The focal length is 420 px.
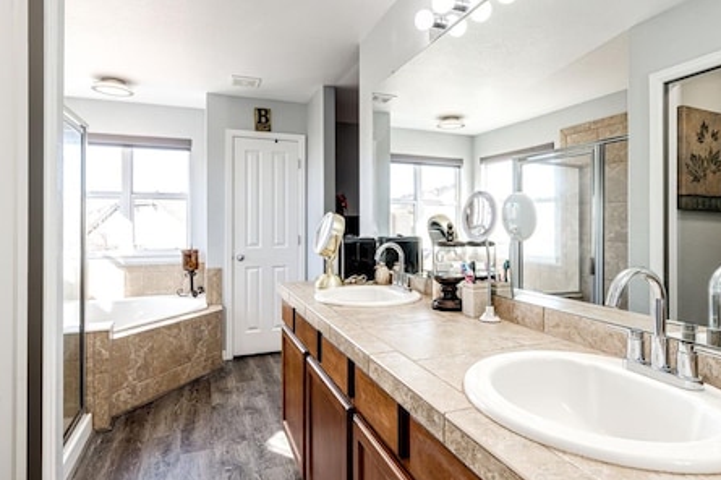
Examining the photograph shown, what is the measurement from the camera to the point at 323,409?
5.21ft

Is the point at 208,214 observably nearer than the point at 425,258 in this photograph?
No

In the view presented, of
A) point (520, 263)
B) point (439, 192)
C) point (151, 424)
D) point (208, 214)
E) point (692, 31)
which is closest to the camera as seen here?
point (692, 31)

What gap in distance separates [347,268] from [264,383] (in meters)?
1.44

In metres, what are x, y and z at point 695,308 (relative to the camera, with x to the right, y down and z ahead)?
(0.74, 0.15, 0.94)

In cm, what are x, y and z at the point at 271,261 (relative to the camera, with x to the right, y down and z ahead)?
(-87, 20, 415)

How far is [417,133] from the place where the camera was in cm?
201

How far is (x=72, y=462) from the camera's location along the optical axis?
7.21ft

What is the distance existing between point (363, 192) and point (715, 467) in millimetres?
2303

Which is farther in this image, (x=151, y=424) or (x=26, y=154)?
(x=151, y=424)

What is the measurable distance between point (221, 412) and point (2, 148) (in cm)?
222

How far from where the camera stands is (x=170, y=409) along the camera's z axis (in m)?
2.96

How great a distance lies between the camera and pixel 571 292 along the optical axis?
1.30 metres

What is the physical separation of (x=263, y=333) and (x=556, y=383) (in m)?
3.45

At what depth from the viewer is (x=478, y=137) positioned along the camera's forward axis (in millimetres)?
1605

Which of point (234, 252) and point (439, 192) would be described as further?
point (234, 252)

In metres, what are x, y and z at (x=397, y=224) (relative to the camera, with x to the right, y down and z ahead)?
(0.20, -0.09, 2.30)

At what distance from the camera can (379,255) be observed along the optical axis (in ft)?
7.70

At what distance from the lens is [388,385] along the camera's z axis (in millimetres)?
1005

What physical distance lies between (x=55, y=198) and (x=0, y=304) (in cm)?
34

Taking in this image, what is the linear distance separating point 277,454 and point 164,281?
2522mm

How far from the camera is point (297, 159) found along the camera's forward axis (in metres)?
4.20

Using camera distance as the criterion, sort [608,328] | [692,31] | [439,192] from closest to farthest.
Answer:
1. [692,31]
2. [608,328]
3. [439,192]
